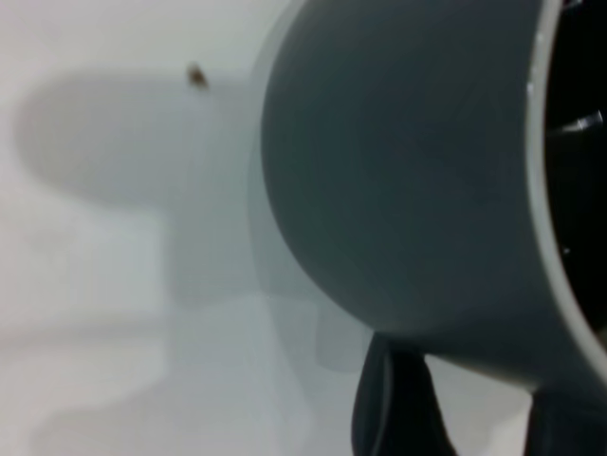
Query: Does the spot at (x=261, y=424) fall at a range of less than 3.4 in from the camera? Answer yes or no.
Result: No
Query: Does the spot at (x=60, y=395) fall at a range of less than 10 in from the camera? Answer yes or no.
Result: Yes
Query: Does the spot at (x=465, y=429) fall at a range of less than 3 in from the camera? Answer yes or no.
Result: No
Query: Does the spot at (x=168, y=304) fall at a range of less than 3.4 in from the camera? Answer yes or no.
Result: No
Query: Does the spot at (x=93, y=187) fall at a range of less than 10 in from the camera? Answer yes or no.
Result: Yes
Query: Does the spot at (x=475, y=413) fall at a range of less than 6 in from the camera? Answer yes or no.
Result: No
